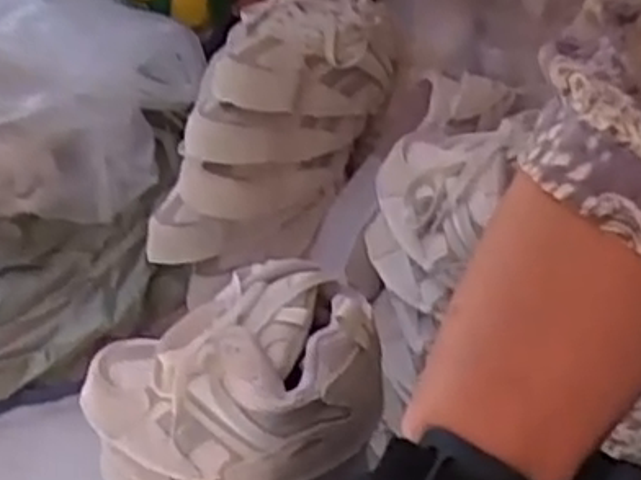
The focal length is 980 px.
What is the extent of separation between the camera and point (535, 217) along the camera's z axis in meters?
0.313

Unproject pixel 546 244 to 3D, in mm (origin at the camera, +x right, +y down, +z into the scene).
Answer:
(71, 1, 308)

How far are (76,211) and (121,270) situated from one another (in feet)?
0.319

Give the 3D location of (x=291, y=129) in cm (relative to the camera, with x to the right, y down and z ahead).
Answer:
(-2.5, -9.7, 86.7)

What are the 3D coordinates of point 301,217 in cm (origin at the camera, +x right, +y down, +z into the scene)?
(-1.8, -2.1, 92.2)

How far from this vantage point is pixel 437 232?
63.2 centimetres

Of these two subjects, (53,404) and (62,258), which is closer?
(53,404)

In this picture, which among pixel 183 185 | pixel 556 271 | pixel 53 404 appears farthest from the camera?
pixel 53 404

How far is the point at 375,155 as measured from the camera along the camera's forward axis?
988 mm

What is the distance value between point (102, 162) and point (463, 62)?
0.403 meters

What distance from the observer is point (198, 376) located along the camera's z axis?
1.894ft

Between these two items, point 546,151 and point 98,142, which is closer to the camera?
point 546,151

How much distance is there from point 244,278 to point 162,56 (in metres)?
0.550

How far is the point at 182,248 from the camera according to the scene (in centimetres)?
89.1

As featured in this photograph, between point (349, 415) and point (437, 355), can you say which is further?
point (349, 415)

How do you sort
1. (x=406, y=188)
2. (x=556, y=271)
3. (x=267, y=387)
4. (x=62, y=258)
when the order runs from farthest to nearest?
(x=62, y=258) → (x=406, y=188) → (x=267, y=387) → (x=556, y=271)

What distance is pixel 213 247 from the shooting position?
88.6 centimetres

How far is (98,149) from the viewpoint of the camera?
1.067 m

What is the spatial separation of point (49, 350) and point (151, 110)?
32.5 centimetres

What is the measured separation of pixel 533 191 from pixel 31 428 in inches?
29.45

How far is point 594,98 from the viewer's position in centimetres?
29.5

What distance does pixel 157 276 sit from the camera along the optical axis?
1.024 meters

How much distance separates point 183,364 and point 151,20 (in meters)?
0.631
